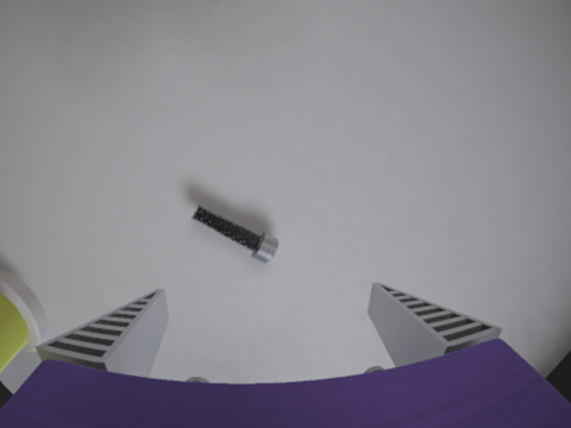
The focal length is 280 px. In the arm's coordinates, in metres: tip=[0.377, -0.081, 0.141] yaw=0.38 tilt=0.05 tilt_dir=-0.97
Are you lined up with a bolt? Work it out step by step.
Bolt: at (243, 237)
Spot straight below the gripper: (260, 229)
Offset right in the image: about -0.012 m
Offset up in the image: about 0.000 m
Image right, in the arm's axes = (cos(yaw), sin(yaw)) = (cos(0.38), sin(0.38)) = (0.929, 0.371)
Image up, in the arm's axes = (-sin(yaw), cos(yaw)) = (-0.371, 0.929)
Move = offset right * image right + offset up * image up = -0.012 * (0.929, 0.371) + 0.000 * (-0.371, 0.929) = (-0.011, -0.004) m
Goal = tip + move = (0.377, -0.081) + (-0.011, -0.004) = (0.366, -0.085) m
Distance to move = sqrt((-0.011)^2 + (-0.004)^2) = 0.012 m
Lined up (within 0.02 m)? 0.012 < 0.02, so yes
